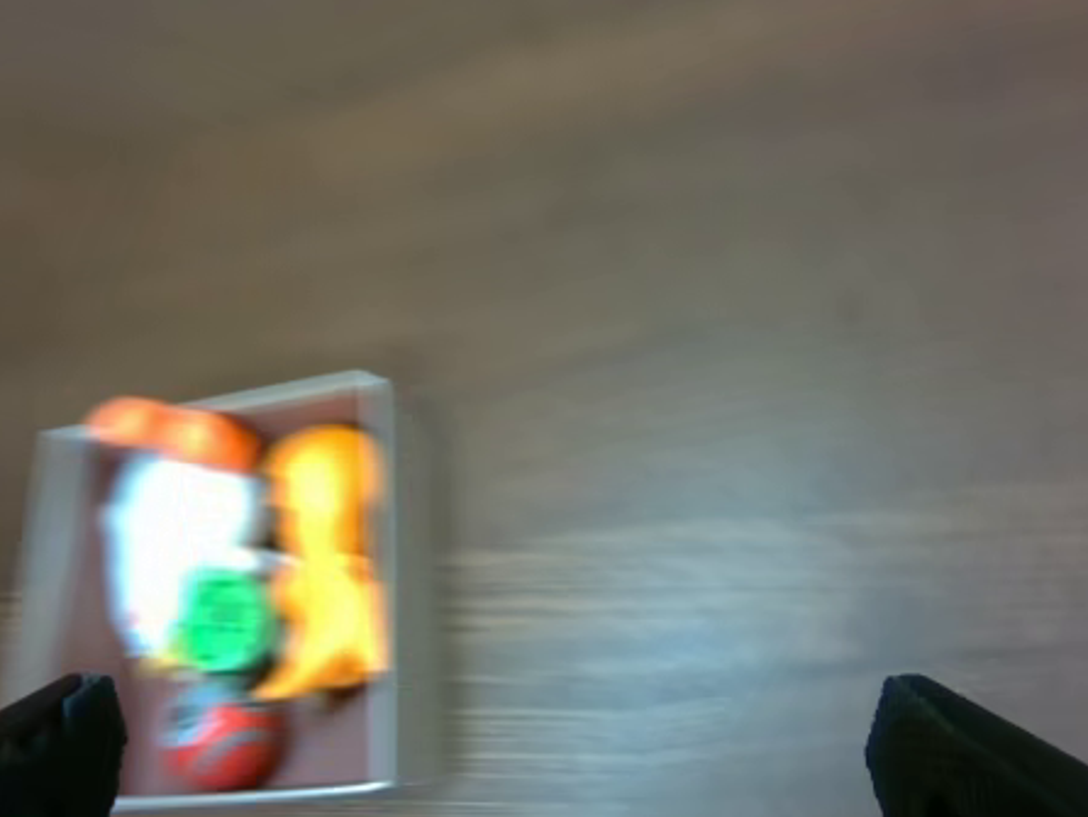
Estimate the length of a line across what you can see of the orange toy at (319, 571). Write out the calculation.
Actual span ≈ 13.8 cm
Endpoints: (319, 428), (319, 688)
Span in pixels = 688 - 428 = 260 px
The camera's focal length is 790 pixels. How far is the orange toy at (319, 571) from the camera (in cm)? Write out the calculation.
Depth = focal length × actual span / span in pixels = 790 × 13.8 / 260 = 41.9 cm
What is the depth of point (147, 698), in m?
0.46
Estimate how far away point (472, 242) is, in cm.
53.7
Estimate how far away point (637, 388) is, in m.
0.46
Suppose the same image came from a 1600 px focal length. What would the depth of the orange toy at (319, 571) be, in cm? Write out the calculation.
Depth = focal length × actual span / span in pixels = 1600 × 13.8 / 260 = 84.9 cm
